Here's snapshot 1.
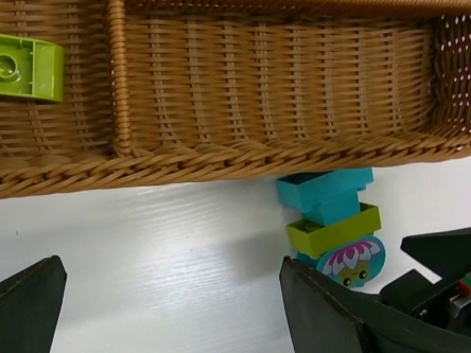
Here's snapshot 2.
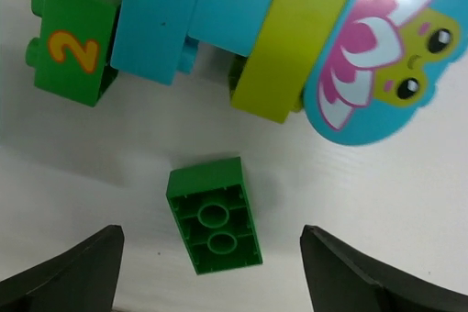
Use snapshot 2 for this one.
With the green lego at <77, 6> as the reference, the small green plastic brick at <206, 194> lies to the right in the picture.
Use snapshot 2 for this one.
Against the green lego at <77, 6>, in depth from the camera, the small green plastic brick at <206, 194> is farther.
